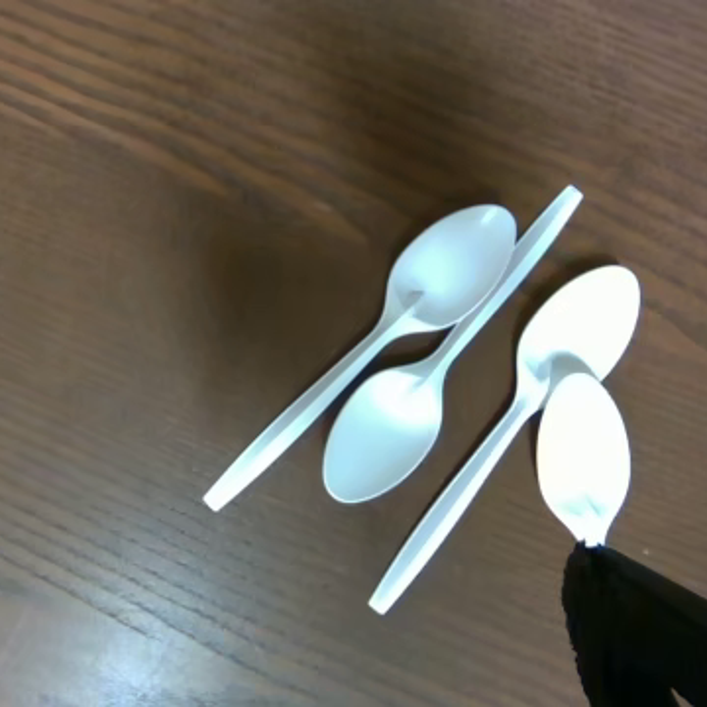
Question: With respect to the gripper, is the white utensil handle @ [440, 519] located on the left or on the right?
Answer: right

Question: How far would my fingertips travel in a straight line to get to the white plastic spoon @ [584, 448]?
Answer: ~8.0 in

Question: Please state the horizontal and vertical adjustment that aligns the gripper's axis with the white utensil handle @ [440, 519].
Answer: right 2.9 in and down 3.9 in

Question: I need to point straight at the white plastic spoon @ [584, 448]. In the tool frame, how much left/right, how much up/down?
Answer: right 5.1 in and down 2.9 in

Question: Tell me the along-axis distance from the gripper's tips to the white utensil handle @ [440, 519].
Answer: ~5.1 in

